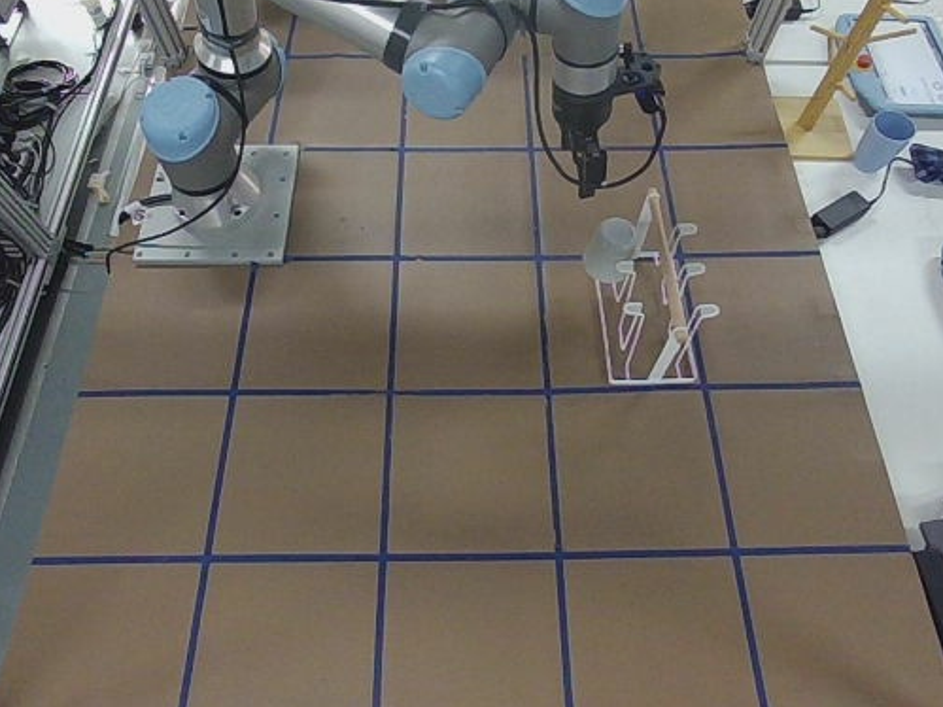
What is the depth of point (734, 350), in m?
1.089
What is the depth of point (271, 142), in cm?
129.4
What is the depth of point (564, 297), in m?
1.144
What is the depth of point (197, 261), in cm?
117.7
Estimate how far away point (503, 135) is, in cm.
131.0
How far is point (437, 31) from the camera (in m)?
0.686
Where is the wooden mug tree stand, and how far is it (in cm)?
(819, 125), 139.9 cm
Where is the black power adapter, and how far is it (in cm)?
(853, 205), 129.6 cm
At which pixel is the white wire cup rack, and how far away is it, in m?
(649, 322), 1.116 m
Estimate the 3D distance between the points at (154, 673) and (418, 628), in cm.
33.5
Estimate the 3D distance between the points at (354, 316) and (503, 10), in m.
0.567
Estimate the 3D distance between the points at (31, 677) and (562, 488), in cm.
72.0
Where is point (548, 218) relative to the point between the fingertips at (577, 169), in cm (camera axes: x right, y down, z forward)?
-1.0, 4.3, 24.4
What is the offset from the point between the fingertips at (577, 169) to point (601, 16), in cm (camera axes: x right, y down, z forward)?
-1.7, -11.2, -25.8
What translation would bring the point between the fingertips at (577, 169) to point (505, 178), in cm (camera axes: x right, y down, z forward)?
-8.3, -3.3, 28.7
